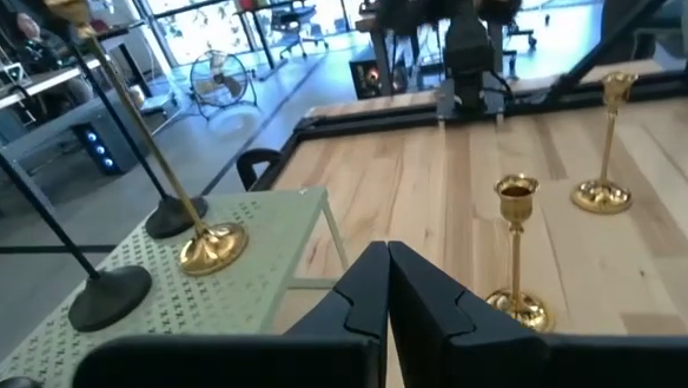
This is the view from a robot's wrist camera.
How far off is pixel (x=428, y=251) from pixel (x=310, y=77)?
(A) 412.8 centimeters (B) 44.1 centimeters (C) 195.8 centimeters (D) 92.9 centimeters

A

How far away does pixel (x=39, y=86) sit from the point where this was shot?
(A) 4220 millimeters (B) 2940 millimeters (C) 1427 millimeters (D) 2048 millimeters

B

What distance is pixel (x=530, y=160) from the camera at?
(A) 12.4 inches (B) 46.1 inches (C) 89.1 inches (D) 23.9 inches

D

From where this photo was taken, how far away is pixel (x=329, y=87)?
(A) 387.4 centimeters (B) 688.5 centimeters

A

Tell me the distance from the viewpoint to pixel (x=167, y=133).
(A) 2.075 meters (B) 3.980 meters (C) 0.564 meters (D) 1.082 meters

B

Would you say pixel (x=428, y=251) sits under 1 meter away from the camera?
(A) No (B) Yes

B

